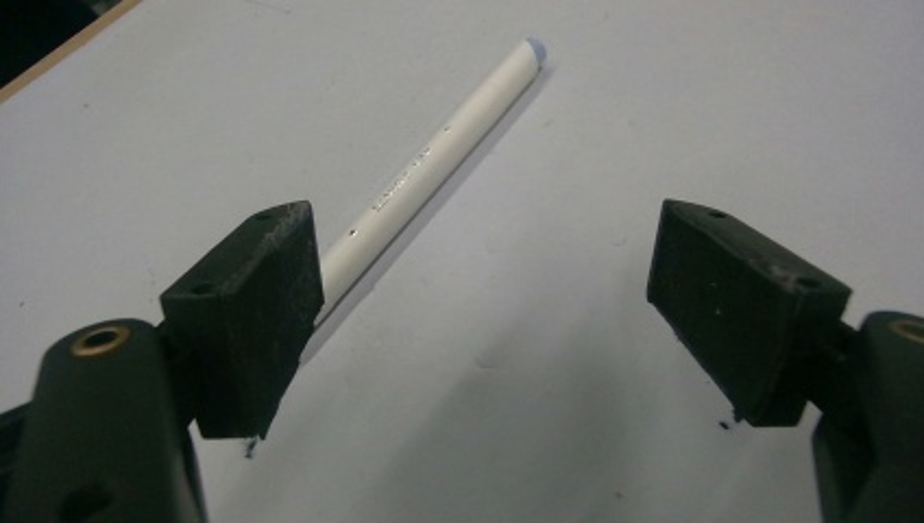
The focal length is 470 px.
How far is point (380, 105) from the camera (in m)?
0.198
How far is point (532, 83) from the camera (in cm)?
18.0
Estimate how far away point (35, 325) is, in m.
0.183
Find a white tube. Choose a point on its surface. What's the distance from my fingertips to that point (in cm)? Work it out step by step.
Where the fingertips would meet: at (483, 241), depth: about 10.8 cm
White tube: at (354, 251), depth: about 14.6 cm
Forward = object depth - fingertip depth = 14.6 - 10.8 = 3.8 cm
Right of the fingertips: about -3.8 cm
Down from the fingertips: about 0.1 cm
Straight-line distance = sqrt(forward^2 + right^2 + down^2) = sqrt(3.8^2 + (-3.8)^2 + 0.1^2) = 5.4 cm
